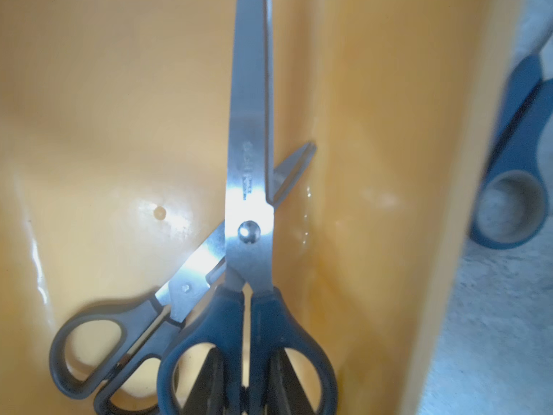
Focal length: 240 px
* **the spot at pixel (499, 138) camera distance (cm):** 12.6
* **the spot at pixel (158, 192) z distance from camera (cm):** 11.2
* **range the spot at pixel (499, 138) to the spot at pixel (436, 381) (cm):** 11.3
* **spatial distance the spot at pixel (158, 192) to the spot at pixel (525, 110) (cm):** 17.3
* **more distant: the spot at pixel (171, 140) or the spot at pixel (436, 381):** spot at pixel (436, 381)
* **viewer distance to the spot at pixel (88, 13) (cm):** 9.9
